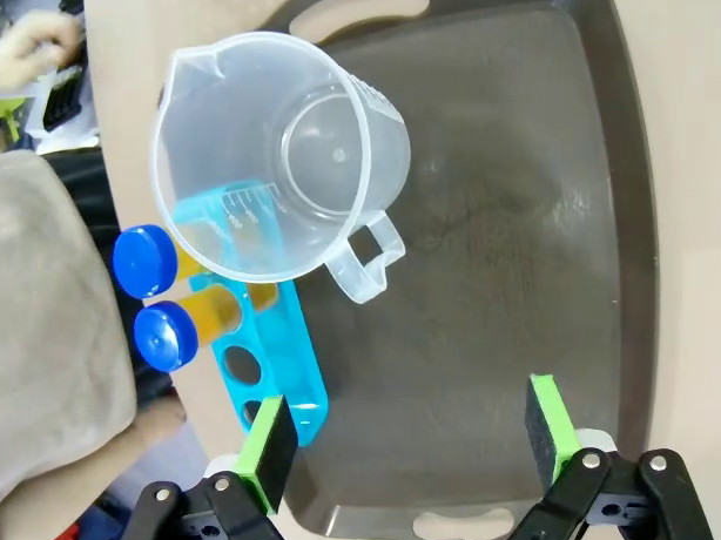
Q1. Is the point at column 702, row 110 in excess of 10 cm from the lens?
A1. yes

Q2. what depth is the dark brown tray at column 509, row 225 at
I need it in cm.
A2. Somewhere near 24.1 cm.

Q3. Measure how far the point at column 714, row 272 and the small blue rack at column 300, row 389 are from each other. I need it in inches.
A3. About 11.5 in.

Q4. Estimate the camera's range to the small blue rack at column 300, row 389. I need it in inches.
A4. Depth: 10.7 in.

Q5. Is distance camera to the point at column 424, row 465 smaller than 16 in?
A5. yes

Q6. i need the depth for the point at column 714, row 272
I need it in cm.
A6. 21.4 cm or so.

